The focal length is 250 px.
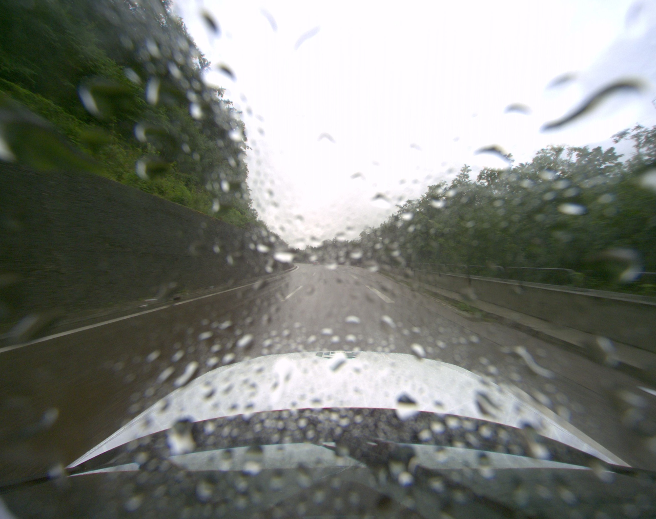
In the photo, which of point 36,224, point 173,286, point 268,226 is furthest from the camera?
point 268,226

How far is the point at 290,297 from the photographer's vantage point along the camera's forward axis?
10.2 m

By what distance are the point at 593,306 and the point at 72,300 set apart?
40.7ft

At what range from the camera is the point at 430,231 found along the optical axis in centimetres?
2629

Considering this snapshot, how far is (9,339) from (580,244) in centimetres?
1771

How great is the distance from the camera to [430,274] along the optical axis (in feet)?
42.8

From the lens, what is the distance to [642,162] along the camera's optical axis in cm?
673

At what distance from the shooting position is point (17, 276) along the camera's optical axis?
612cm

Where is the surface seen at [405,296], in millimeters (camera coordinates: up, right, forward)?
(-1516, 2926, 9796)

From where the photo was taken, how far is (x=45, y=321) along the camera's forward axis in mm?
6046

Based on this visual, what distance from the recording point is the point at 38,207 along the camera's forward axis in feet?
23.0

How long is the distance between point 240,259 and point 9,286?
1553 centimetres

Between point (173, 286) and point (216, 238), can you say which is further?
point (216, 238)

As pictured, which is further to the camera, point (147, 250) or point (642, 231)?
point (147, 250)

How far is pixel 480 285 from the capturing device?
7.95m

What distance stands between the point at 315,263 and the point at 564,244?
64122 mm

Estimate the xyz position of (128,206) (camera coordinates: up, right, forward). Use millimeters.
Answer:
(2181, -8697, 10446)

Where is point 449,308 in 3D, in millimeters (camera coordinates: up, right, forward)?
(-1499, 3509, 7356)

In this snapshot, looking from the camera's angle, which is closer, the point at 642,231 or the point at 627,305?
the point at 627,305

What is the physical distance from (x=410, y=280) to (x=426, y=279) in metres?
1.07

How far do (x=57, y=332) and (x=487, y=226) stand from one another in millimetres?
19829

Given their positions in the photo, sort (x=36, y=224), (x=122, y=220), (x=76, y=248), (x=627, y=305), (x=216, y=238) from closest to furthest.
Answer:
(x=627, y=305)
(x=36, y=224)
(x=76, y=248)
(x=122, y=220)
(x=216, y=238)

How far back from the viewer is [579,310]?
4495 mm
